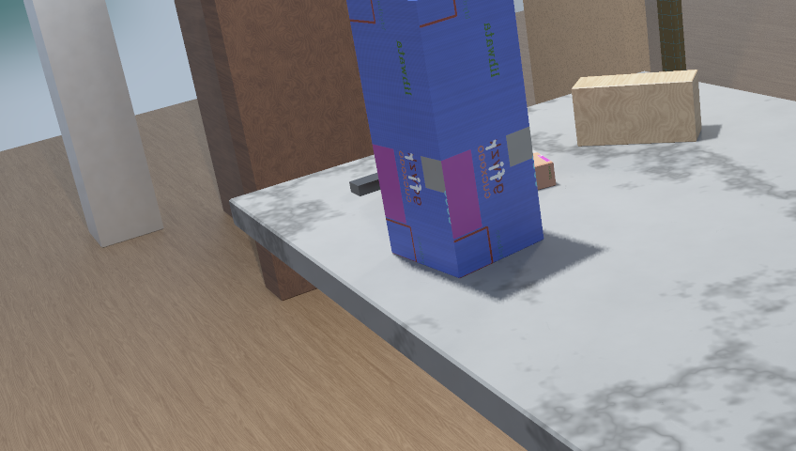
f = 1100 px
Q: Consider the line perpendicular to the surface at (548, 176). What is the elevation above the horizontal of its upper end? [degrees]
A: 0 degrees.
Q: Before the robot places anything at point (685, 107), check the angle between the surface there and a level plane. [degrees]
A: 90 degrees.
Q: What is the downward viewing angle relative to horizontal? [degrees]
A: 21 degrees.
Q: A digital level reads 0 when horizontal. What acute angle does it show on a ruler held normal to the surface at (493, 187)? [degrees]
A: 0 degrees.
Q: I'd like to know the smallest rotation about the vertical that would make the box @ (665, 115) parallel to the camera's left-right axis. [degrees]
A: 22 degrees.
